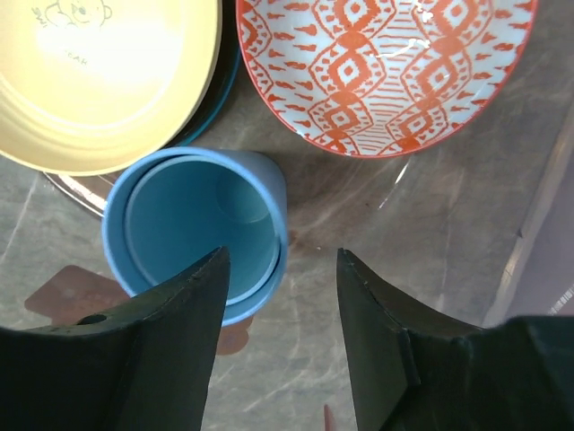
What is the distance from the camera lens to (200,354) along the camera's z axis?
0.105 m

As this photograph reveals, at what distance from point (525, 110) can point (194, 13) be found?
23.8 centimetres

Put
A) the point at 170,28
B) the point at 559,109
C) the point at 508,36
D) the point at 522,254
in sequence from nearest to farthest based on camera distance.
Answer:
the point at 508,36
the point at 170,28
the point at 559,109
the point at 522,254

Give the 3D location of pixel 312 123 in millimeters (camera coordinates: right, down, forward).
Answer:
(9, -45, 178)

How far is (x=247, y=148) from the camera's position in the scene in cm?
27.8

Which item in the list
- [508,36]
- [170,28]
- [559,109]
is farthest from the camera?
[559,109]

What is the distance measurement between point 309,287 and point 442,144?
0.160 meters

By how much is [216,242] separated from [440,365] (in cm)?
21.0

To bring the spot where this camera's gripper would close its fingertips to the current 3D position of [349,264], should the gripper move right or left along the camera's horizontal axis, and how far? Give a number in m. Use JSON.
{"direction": "right", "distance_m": 0.025}

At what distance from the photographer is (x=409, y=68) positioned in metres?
0.183

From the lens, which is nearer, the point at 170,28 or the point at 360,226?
the point at 170,28

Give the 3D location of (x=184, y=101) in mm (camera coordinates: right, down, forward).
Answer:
(-67, -69, 215)

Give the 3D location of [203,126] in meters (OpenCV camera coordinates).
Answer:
(-0.066, -0.063, 0.255)

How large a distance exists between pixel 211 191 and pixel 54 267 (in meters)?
0.179

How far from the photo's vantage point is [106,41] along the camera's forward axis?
224 millimetres

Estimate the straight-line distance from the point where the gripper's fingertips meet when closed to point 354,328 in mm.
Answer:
52

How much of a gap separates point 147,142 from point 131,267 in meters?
0.090

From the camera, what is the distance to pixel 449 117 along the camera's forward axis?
155mm

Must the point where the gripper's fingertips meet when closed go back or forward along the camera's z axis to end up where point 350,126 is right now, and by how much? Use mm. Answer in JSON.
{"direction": "forward", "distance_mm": 33}

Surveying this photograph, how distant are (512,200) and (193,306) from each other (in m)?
0.272

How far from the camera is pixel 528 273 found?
0.977 feet

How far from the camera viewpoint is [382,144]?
0.169 meters

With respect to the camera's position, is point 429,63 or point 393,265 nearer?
point 429,63

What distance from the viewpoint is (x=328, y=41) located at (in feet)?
0.620

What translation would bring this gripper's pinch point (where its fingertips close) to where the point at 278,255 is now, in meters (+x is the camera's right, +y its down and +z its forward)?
(-0.002, 0.001, 0.014)

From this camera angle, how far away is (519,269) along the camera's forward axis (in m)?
0.296

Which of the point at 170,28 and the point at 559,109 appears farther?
the point at 559,109
